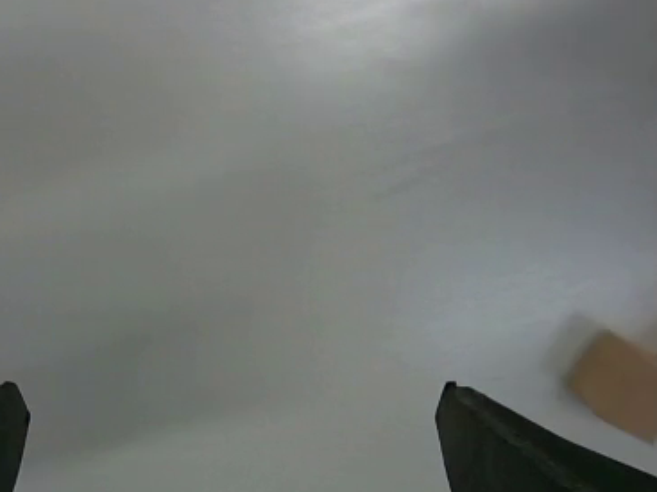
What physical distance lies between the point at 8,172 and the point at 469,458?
19.7 cm

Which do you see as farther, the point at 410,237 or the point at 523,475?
the point at 410,237

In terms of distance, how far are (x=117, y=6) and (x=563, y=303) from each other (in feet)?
0.68

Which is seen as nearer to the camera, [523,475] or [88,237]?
[523,475]

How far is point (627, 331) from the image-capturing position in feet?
1.00

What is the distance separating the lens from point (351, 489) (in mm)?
305

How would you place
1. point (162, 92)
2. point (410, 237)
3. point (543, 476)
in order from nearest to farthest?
point (543, 476)
point (162, 92)
point (410, 237)

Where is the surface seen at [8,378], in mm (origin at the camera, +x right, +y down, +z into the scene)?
(-129, 53, 267)

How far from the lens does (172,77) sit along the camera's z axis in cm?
25.0

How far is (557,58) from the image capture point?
0.27 meters

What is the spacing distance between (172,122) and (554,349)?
18.1 cm

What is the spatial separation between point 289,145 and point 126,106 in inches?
2.37

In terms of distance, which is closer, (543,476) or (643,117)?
(543,476)

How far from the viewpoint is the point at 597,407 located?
11.91 inches

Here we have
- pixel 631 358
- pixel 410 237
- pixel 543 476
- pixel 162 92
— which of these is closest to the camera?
pixel 543 476

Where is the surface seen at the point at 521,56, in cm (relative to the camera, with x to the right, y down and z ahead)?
(6.9, -6.8, 26.8)

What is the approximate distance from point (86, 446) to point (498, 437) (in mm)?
215

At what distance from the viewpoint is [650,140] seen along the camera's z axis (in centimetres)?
28.5

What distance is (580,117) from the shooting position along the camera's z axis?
0.28m

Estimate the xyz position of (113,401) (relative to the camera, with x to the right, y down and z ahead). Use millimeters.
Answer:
(-88, 64, 277)

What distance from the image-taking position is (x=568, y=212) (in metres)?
0.29

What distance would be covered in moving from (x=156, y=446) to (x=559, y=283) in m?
0.18

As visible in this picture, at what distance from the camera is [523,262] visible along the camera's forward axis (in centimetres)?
29.0
